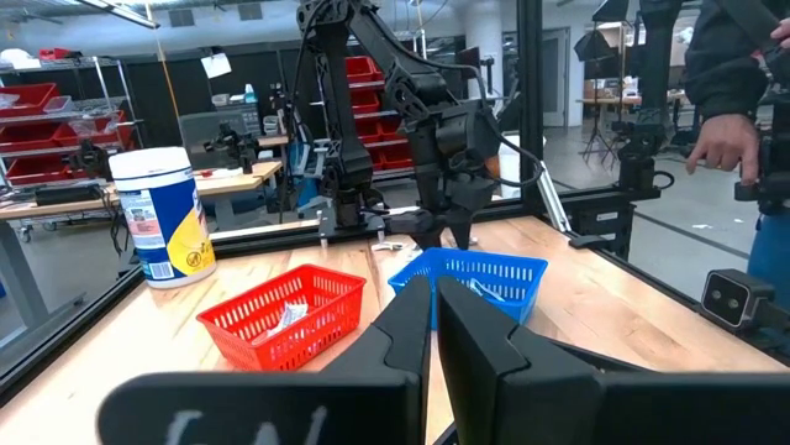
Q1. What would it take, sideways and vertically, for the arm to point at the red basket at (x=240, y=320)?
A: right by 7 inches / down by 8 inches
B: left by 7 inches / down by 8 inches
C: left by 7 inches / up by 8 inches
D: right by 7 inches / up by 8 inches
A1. B

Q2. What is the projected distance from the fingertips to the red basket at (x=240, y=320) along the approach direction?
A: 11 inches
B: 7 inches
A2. A

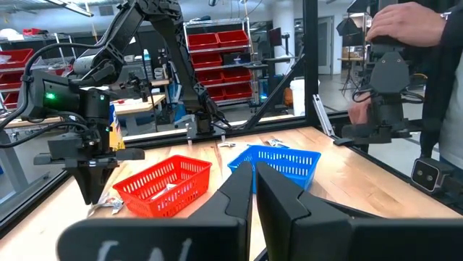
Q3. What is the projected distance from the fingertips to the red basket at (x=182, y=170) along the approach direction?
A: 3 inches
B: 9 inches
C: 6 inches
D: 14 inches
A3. D

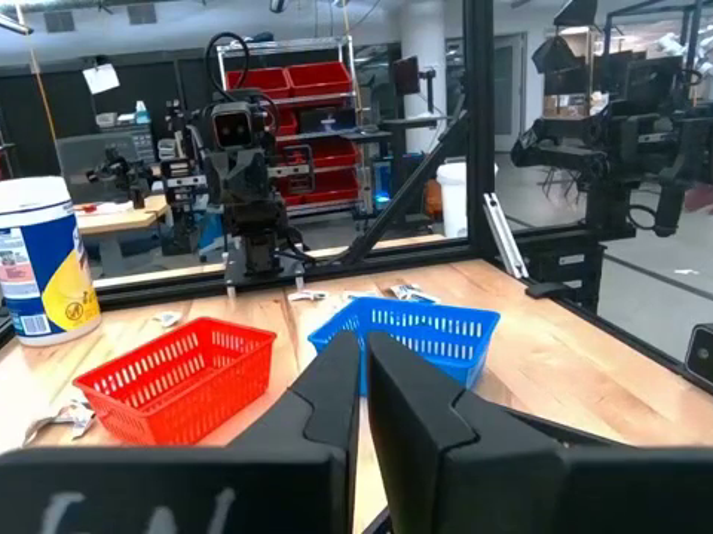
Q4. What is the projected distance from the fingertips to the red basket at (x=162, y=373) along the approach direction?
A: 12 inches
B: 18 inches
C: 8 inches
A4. A

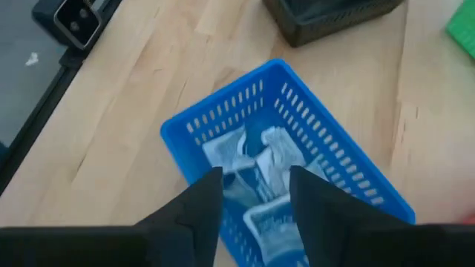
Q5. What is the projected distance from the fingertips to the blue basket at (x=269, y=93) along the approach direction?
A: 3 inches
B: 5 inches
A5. B

